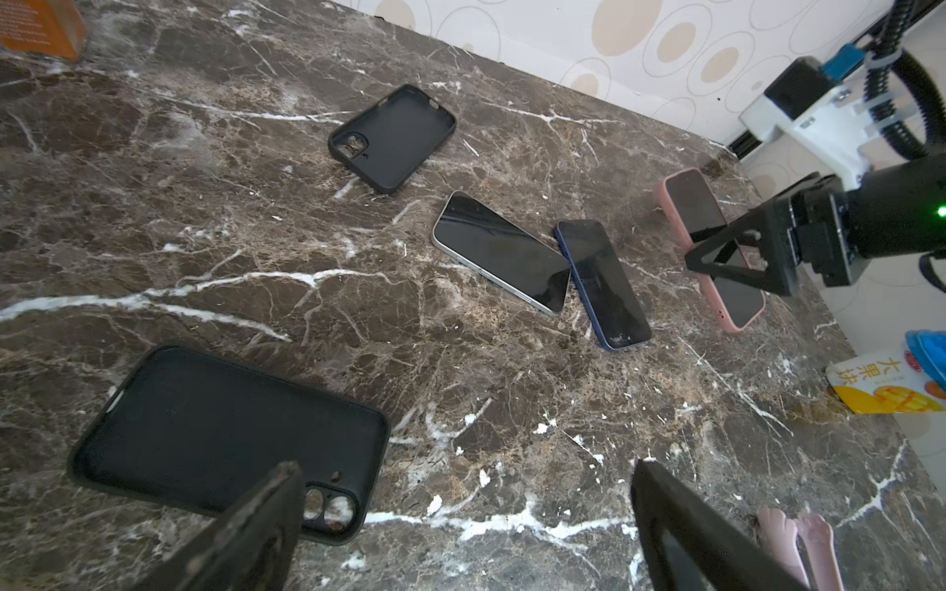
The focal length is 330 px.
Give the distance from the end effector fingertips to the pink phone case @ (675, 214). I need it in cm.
~35.3 centimetres
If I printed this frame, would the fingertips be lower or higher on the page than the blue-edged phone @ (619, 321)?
lower
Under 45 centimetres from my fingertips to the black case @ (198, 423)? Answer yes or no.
yes
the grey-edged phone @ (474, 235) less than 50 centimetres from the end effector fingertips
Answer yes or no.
yes
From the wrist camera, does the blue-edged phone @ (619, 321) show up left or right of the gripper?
right
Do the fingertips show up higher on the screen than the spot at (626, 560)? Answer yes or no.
yes
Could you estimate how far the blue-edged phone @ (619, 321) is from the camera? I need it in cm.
~34.5 centimetres
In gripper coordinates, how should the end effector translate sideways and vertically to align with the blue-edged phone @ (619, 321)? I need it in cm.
16.0 centimetres to the right, 8.9 centimetres down
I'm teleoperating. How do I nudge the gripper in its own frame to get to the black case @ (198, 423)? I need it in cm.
15.4 centimetres to the left, 5.9 centimetres down, 8.0 centimetres forward
